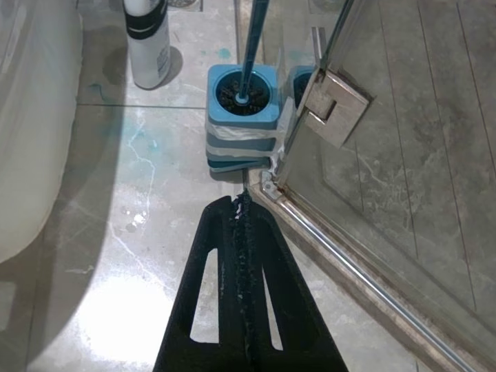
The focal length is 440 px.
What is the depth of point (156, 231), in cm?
73.0
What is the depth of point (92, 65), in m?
0.86
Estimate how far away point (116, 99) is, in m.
0.83
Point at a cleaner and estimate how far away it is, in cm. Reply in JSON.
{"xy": [145, 7], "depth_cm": 64.6}
